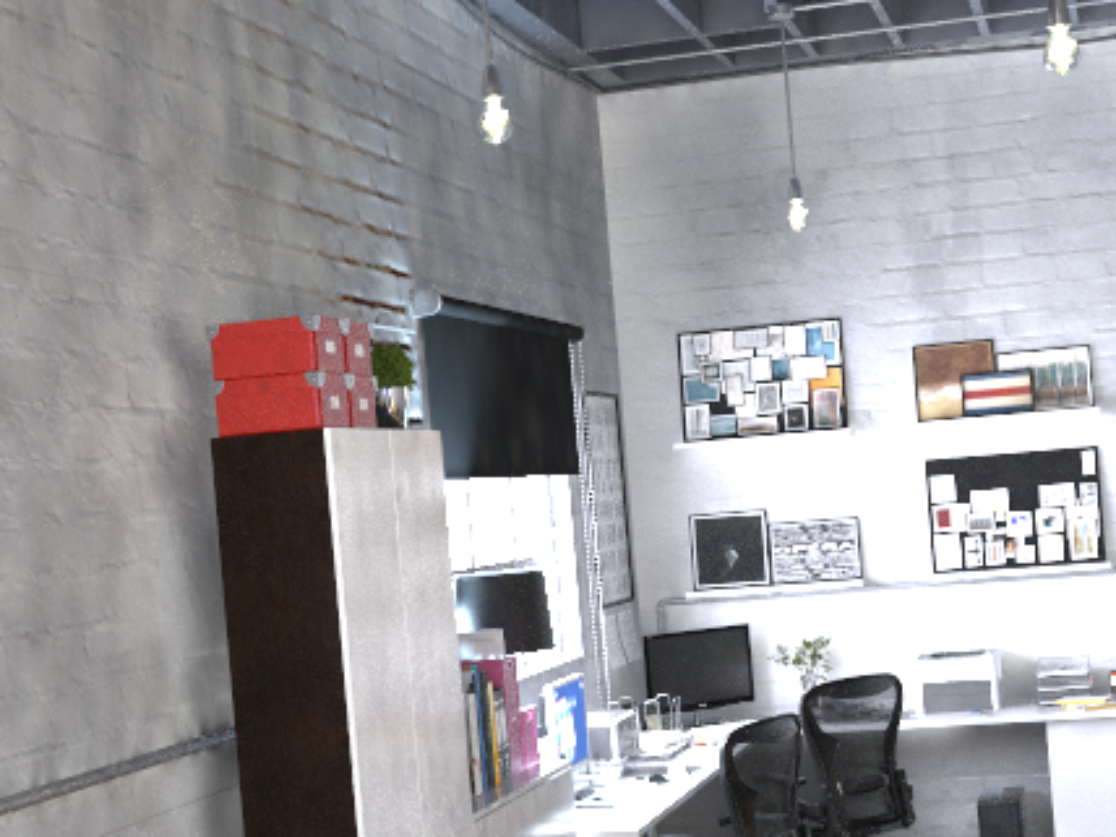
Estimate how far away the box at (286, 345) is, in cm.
538.7
